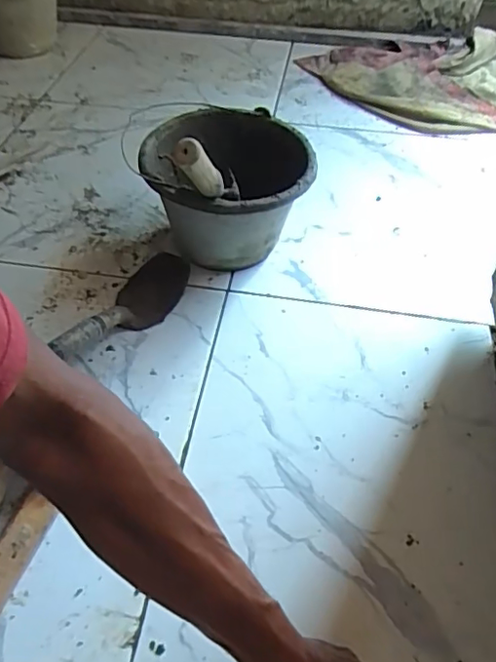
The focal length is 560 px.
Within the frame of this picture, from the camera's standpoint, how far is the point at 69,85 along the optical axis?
1215mm

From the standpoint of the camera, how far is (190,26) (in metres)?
1.408

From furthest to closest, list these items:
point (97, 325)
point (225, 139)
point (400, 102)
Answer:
point (400, 102) > point (225, 139) > point (97, 325)

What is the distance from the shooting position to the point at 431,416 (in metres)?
0.680

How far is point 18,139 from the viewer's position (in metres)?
1.080

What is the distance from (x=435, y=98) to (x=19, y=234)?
0.904 m

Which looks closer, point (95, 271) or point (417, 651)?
point (417, 651)

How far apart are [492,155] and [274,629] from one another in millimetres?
1025

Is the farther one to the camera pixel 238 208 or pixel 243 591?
pixel 238 208

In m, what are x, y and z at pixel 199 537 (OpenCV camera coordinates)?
(-0.031, 0.130, 0.350)

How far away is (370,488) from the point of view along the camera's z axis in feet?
2.010

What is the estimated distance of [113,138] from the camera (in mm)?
1060

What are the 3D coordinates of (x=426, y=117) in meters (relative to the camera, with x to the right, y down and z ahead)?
(0.369, -0.442, 1.160)

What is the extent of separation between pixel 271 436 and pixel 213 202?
0.970 ft

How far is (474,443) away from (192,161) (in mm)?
453

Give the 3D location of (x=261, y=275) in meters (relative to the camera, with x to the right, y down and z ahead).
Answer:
(0.020, -0.083, 0.835)

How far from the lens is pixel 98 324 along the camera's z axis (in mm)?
684

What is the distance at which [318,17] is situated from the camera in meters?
1.503

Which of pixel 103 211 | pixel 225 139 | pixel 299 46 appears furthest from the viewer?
pixel 299 46

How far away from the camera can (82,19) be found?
1.454 meters

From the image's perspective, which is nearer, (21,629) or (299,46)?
(21,629)

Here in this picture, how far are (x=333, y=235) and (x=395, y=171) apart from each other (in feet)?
0.780

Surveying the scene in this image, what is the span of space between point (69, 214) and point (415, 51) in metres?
0.930
